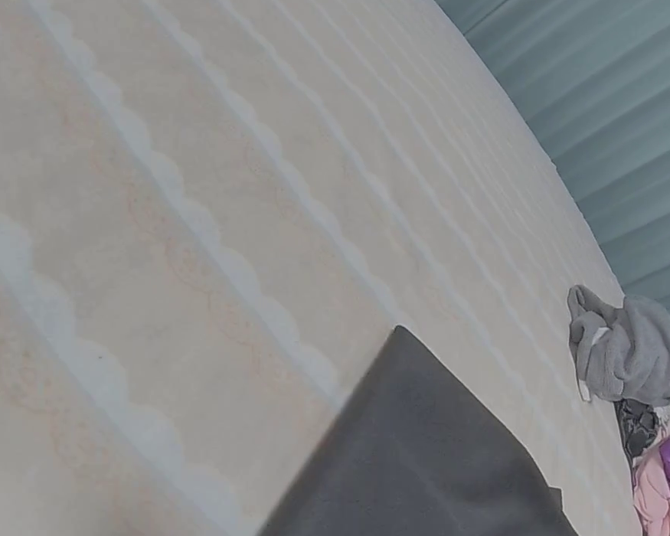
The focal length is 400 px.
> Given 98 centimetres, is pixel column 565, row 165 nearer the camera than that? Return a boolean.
False
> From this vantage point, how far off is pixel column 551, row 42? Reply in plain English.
Roughly 128.1 centimetres.
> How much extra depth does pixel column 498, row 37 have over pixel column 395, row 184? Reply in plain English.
105.8 centimetres behind.
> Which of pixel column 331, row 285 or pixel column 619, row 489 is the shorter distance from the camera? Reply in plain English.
pixel column 331, row 285
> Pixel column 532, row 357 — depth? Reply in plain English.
It's roughly 34.8 centimetres from the lens.
